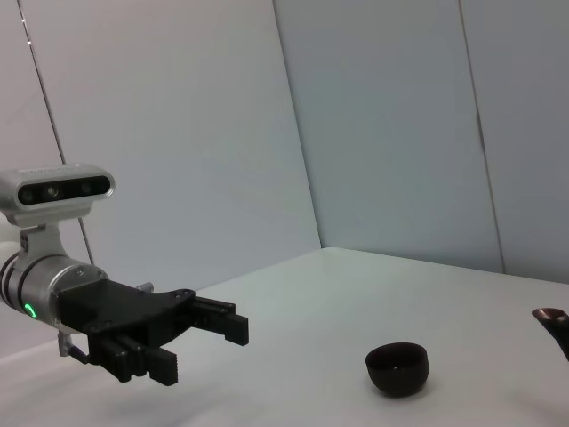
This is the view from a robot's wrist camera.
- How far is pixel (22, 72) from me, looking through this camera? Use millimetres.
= 771
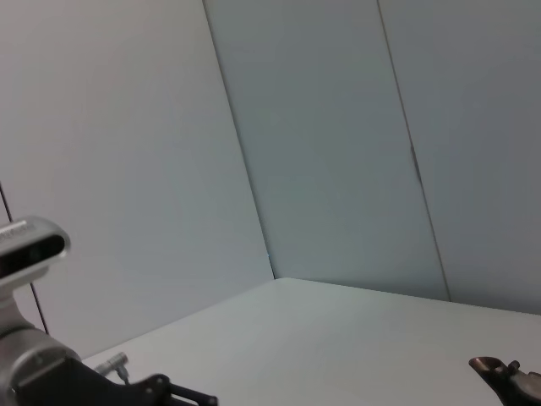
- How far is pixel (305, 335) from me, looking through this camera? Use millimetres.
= 659
